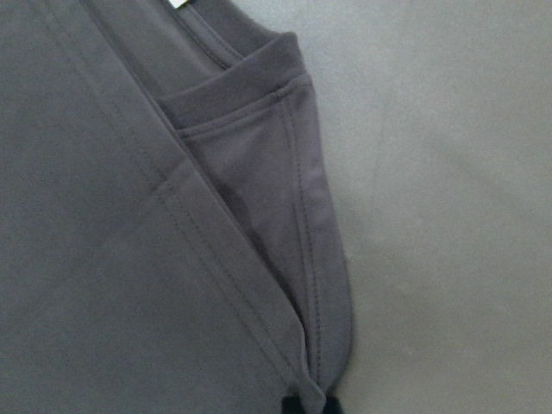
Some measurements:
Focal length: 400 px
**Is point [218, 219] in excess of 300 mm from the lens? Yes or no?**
No.

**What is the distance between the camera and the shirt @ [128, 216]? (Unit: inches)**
6.7 in.

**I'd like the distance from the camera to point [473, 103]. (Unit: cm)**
15.1 cm.

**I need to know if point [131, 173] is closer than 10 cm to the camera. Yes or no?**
No.

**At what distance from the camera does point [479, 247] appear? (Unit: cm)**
14.6 cm.

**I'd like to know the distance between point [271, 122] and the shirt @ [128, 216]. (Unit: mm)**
73 mm.

